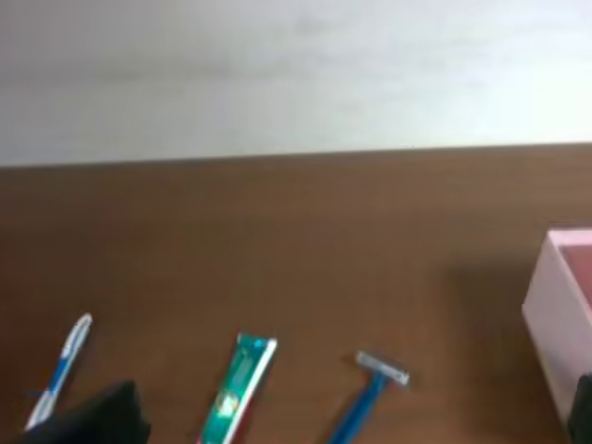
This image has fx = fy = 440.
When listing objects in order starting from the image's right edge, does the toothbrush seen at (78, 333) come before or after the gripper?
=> after
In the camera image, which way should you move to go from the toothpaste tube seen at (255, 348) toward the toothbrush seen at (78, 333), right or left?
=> left
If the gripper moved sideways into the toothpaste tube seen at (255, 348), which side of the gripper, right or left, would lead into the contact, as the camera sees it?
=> left
